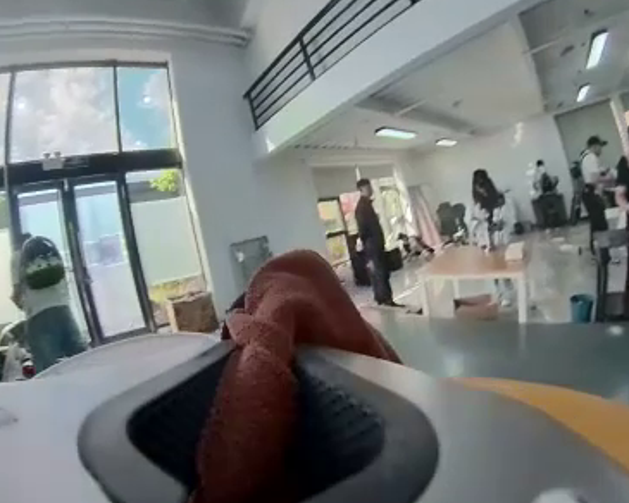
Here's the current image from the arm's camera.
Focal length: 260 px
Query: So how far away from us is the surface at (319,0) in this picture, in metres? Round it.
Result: Around 2.40 m.
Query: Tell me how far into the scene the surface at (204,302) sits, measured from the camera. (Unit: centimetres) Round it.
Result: Approximately 334 cm.
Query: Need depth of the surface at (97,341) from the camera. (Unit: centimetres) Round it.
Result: It's roughly 273 cm from the lens.
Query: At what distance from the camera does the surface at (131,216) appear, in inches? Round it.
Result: Somewhere near 123 in.
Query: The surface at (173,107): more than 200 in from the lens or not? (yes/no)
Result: no
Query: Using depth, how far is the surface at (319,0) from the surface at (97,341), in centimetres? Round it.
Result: That's roughly 541 cm.
